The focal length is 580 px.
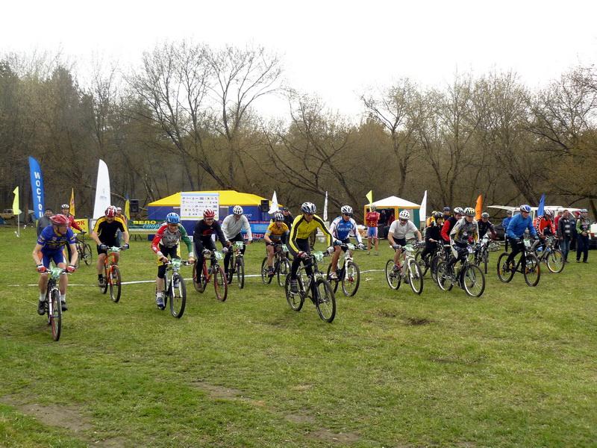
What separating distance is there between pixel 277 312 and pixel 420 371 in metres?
4.22

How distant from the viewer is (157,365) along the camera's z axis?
695cm

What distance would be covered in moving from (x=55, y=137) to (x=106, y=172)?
109 ft

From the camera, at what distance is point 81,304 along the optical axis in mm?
11195

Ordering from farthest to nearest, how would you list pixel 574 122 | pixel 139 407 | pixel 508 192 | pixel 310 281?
1. pixel 508 192
2. pixel 574 122
3. pixel 310 281
4. pixel 139 407

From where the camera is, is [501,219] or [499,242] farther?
[501,219]

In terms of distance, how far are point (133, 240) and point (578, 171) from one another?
25.7 metres

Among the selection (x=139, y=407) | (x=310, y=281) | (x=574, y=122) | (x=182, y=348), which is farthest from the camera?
(x=574, y=122)

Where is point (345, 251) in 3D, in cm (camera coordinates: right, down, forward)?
(95, 55, 1181)

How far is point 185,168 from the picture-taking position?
2196 inches

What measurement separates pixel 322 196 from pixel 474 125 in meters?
13.5

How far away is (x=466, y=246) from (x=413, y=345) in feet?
17.5

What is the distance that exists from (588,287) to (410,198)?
3529 centimetres

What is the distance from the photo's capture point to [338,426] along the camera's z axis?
5.04m

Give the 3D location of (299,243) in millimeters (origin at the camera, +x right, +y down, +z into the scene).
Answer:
(22, 382, 11211)

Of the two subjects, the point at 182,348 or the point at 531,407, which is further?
the point at 182,348

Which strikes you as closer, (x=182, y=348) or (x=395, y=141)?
(x=182, y=348)

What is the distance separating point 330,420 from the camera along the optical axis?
17.0ft

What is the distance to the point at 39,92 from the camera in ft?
164

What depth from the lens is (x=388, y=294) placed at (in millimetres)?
12508

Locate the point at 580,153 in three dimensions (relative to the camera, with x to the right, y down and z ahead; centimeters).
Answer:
(1566, -392, 3228)

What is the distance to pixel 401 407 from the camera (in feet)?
18.1

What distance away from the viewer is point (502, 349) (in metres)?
7.78
